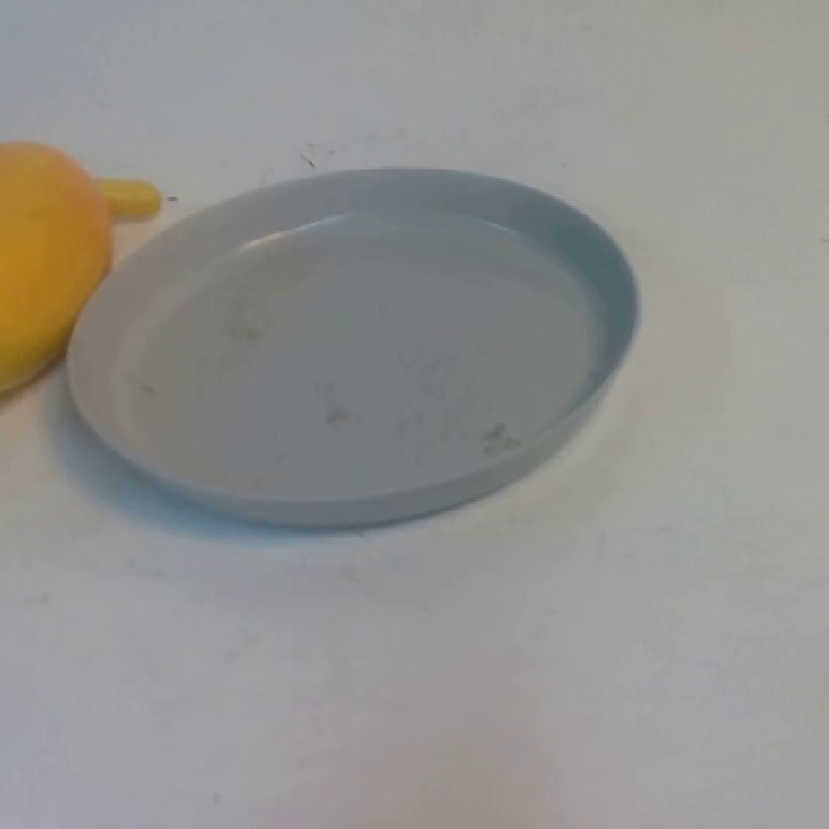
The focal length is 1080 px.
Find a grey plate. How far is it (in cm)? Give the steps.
Position in the image: (356, 345)
Endpoints: (68, 374), (635, 322)
Span in pixels = sqrt((635 - 68)^2 + (374 - 322)^2) = 569 px
True span: about 18.1 cm
Depth = focal length * true span / span in pixels = 1080 * 18.1 / 569 = 34.4 cm
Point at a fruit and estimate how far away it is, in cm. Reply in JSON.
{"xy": [29, 218], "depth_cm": 36.5}
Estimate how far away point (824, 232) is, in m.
0.416
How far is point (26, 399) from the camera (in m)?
0.354
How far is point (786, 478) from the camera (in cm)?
31.8
